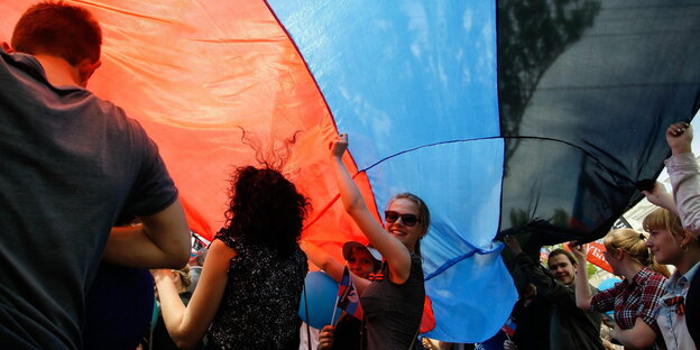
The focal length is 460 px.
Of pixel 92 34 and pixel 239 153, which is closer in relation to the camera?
pixel 92 34

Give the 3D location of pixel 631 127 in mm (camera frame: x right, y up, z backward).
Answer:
(1319, 224, -2154)

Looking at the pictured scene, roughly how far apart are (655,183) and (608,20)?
0.79 metres

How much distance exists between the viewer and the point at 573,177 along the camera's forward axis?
2.53 m

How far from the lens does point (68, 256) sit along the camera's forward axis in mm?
936

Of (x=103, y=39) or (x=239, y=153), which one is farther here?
(x=239, y=153)

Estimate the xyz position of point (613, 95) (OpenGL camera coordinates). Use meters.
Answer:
(1.23, 0.37, -2.15)

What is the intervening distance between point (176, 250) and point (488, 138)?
7.13 ft

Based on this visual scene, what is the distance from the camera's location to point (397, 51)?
2475 mm

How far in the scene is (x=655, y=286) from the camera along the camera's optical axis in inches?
102

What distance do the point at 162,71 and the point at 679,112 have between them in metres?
2.39

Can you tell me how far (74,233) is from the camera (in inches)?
37.5

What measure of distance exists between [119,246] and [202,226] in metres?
1.57

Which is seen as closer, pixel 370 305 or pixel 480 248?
pixel 370 305

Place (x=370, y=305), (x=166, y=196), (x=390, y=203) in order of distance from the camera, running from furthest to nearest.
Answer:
(x=390, y=203)
(x=370, y=305)
(x=166, y=196)

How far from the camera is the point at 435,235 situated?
10.5ft

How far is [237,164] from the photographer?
2.66 m

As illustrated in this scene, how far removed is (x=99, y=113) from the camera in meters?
1.08

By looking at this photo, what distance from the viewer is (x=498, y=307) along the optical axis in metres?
3.34

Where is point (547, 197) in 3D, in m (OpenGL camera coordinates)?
(1.17, -0.14, -2.71)

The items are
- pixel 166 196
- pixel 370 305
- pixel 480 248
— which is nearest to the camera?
pixel 166 196

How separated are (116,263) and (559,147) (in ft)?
7.29

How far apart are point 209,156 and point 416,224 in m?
1.26
